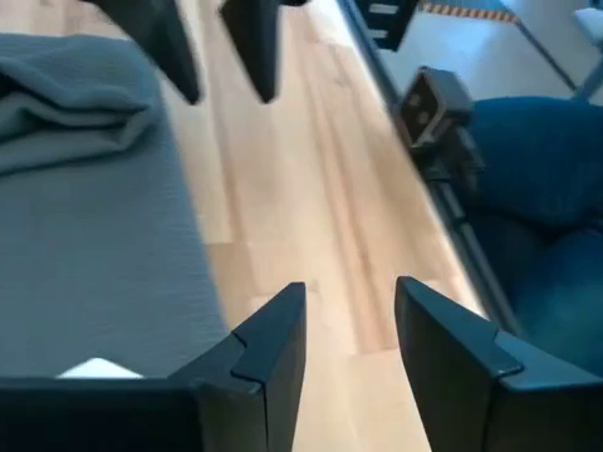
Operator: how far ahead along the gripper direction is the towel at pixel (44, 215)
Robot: Roughly 9.0 centimetres.
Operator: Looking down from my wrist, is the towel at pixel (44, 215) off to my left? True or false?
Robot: True.
